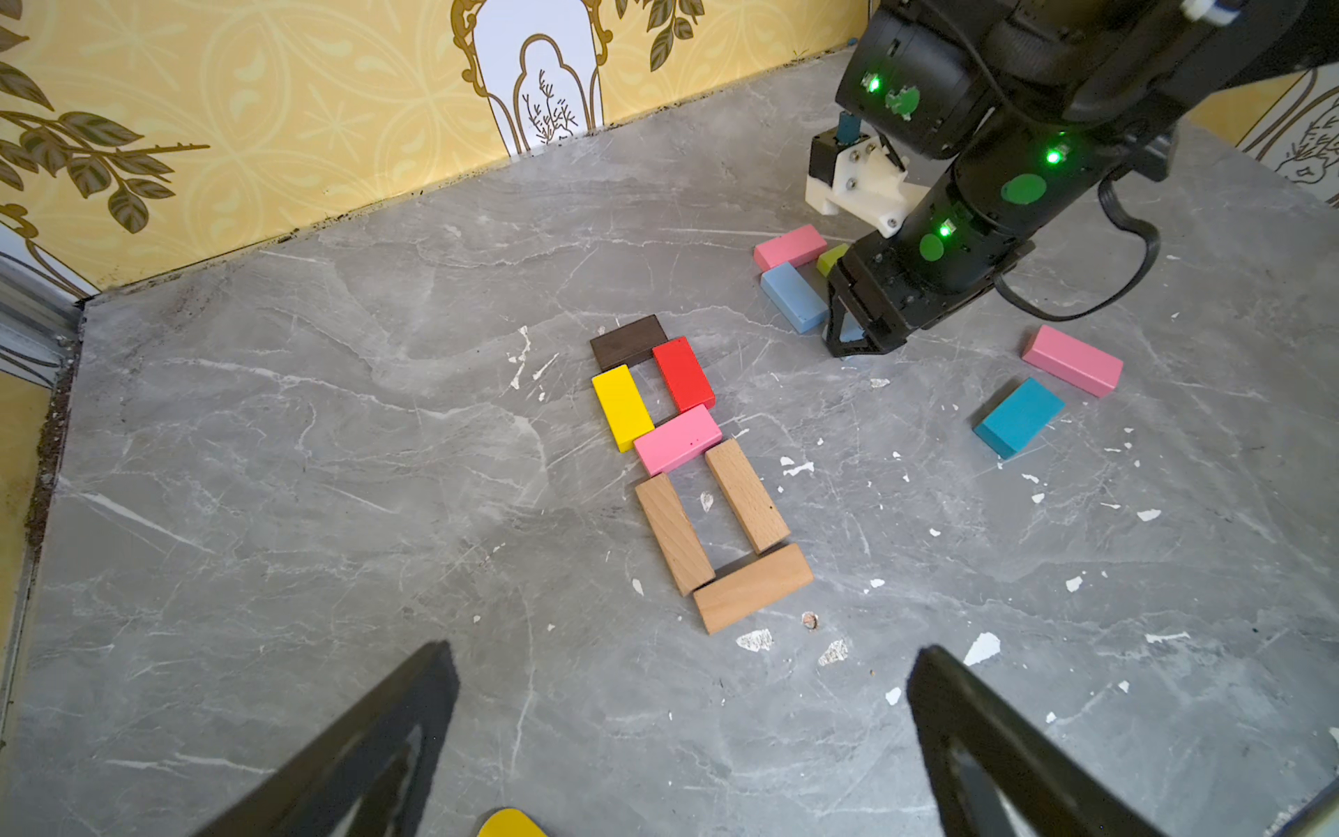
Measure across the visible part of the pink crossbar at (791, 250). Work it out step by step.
Actual size ≈ 6.5 cm
Endpoints: (758, 264), (822, 238)
Apparent size = √((822 - 758)² + (264 - 238)²) = 69 px
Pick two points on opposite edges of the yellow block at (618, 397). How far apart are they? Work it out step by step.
Actual size ≈ 5.7 cm
Endpoints: (607, 372), (636, 438)
Apparent size = √((636 - 607)² + (438 - 372)²) = 72 px
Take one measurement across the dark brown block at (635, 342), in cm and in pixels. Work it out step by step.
Actual size ≈ 5.9 cm
Endpoints: (596, 358), (663, 331)
Apparent size = √((663 - 596)² + (358 - 331)²) = 72 px
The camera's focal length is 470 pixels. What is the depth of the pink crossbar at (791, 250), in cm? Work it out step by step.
Distance = focal length · actual size / apparent size = 470 · 6.5 / 69 = 44.3 cm
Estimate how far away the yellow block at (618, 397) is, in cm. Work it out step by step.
Distance = focal length · actual size / apparent size = 470 · 5.7 / 72 = 37.2 cm
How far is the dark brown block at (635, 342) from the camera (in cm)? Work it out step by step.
Distance = focal length · actual size / apparent size = 470 · 5.9 / 72 = 38.5 cm
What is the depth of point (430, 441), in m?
0.366
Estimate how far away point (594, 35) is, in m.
0.500
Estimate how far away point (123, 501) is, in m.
0.353
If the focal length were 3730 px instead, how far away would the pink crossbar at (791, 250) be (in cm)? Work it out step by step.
Distance = focal length · actual size / apparent size = 3730 · 6.5 / 69 = 351.4 cm
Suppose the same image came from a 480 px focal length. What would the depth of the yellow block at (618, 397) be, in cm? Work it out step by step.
Distance = focal length · actual size / apparent size = 480 · 5.7 / 72 = 38.0 cm
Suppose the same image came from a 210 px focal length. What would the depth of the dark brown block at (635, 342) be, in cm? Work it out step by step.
Distance = focal length · actual size / apparent size = 210 · 5.9 / 72 = 17.2 cm
